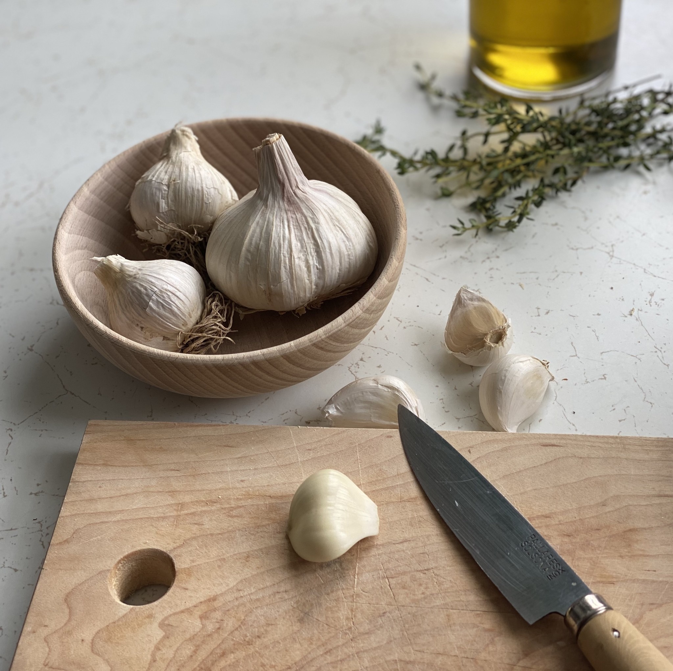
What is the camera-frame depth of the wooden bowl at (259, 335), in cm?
53.7
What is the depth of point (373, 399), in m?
0.511
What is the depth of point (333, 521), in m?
0.467
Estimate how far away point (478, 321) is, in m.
0.529
